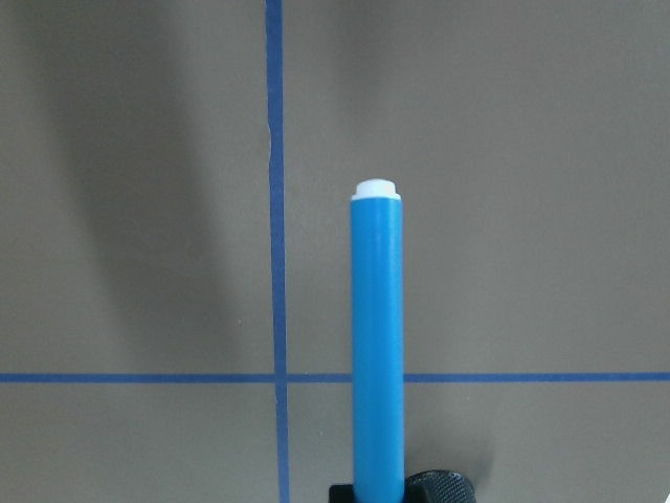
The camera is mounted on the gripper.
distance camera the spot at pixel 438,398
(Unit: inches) 16.9
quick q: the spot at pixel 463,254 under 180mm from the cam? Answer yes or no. No.
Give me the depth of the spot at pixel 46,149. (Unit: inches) 12.6
